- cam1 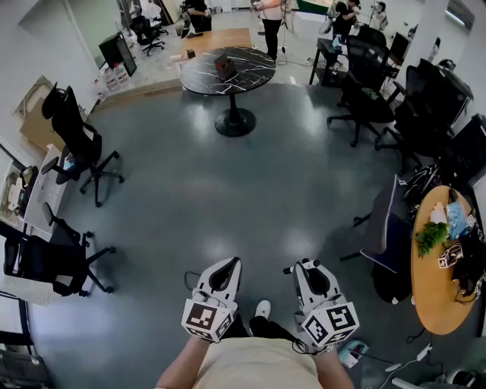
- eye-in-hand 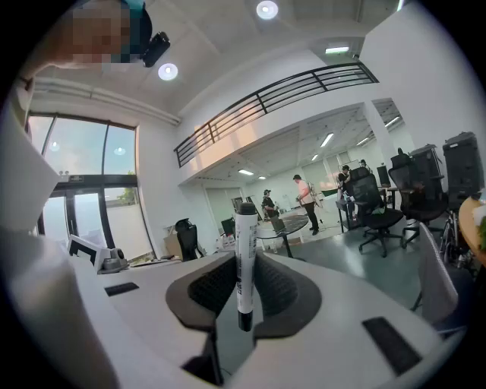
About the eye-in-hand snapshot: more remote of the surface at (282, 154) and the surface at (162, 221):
surface at (282, 154)
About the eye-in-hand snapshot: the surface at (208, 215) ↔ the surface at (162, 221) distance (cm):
195
